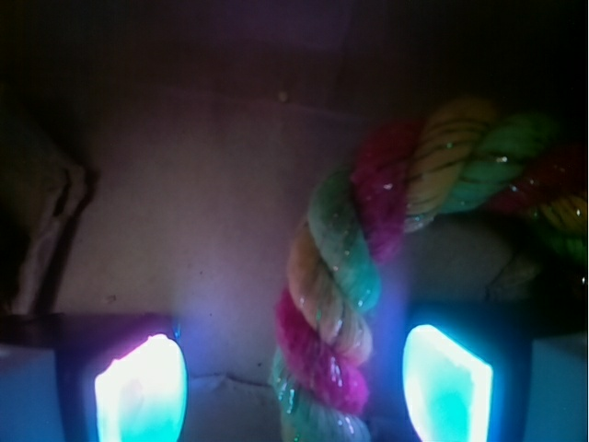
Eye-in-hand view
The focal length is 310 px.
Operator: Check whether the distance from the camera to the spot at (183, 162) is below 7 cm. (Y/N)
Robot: Y
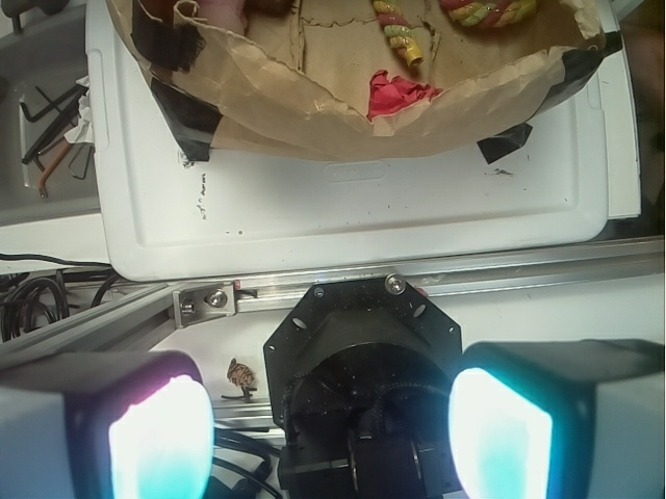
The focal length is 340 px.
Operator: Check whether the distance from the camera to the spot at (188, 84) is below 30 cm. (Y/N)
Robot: Y
